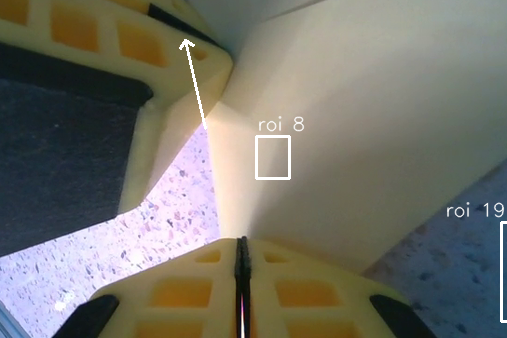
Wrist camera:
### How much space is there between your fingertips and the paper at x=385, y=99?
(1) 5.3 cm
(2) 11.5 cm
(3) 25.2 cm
1

